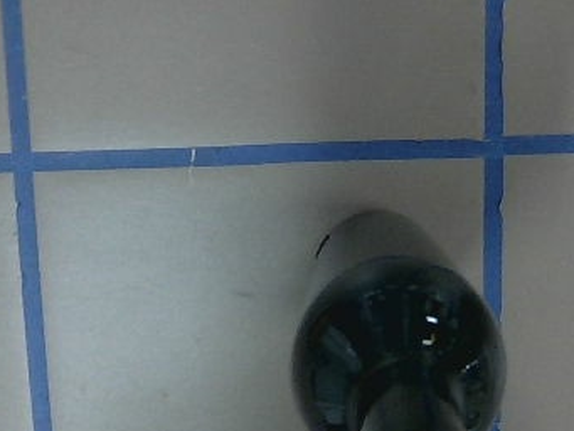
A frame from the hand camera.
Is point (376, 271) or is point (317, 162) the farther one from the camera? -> point (317, 162)
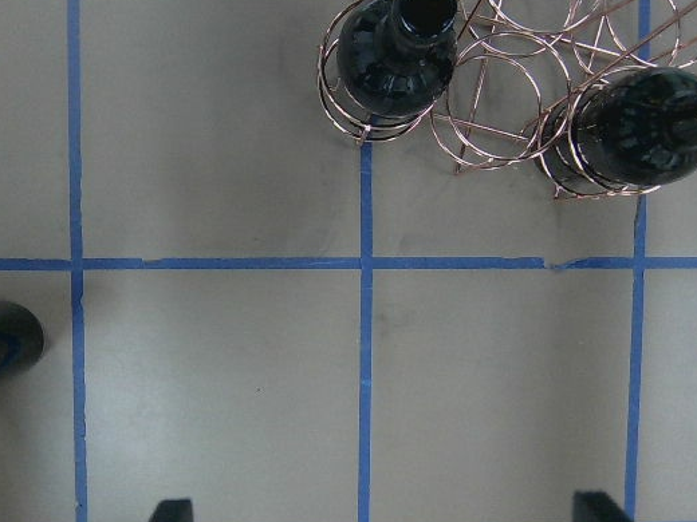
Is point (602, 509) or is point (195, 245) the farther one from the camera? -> point (195, 245)
